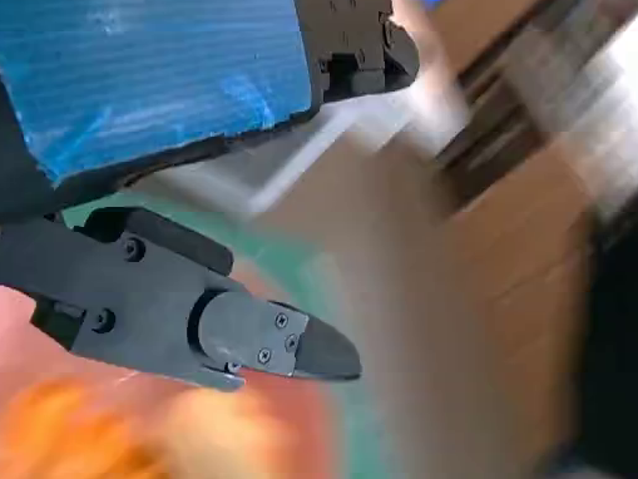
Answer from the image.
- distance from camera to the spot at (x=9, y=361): 218 mm
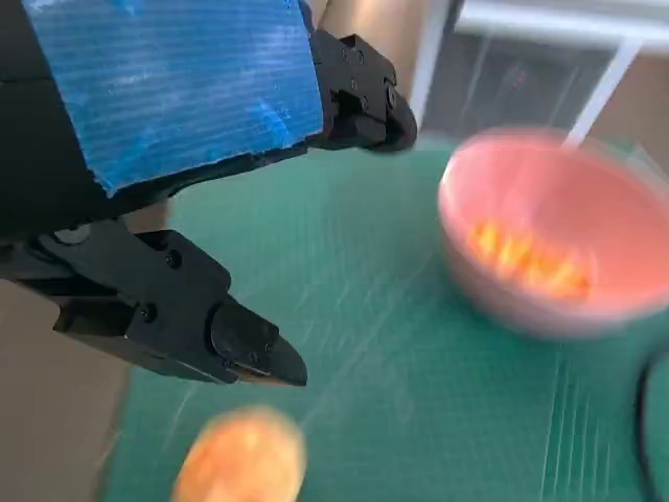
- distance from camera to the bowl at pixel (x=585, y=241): 389 mm
